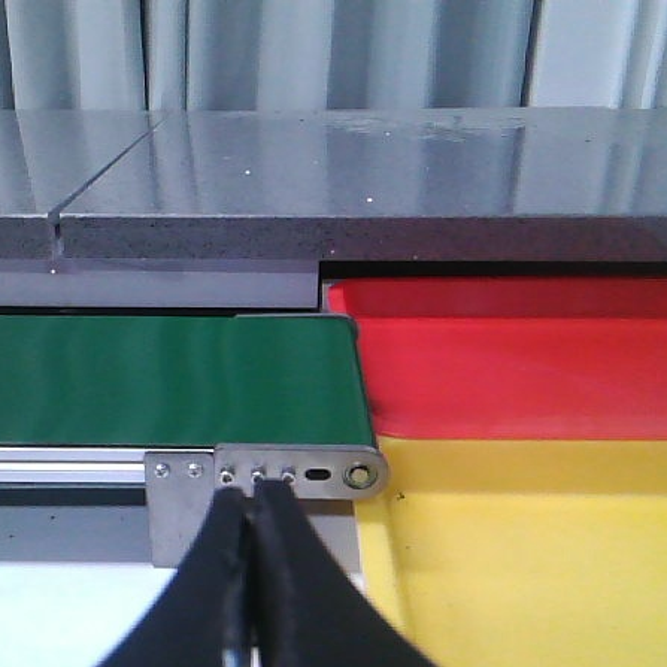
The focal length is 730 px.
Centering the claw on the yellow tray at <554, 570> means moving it 145 millimetres to the right and 159 millimetres down.
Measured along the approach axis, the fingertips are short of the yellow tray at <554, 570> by 200 millimetres.
